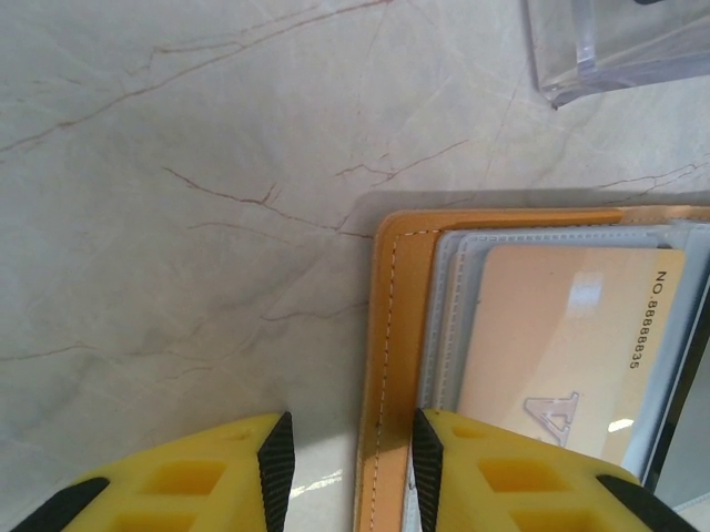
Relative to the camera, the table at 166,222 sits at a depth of 7.1 cm.
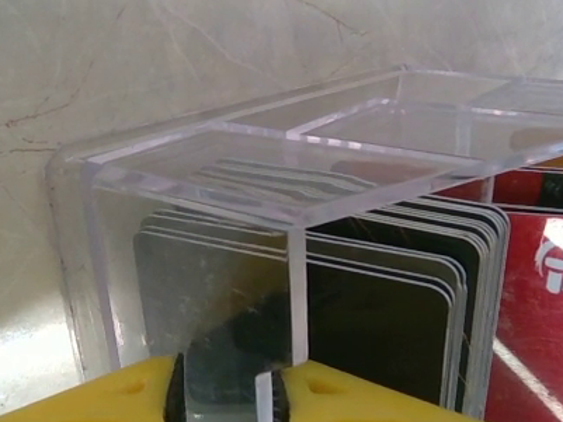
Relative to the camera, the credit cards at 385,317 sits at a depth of 8.5 cm.
